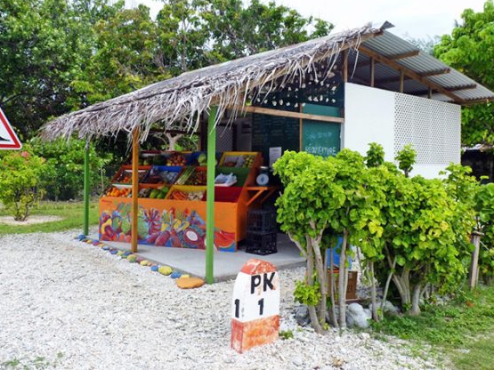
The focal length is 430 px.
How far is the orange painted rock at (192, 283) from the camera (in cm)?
528.5
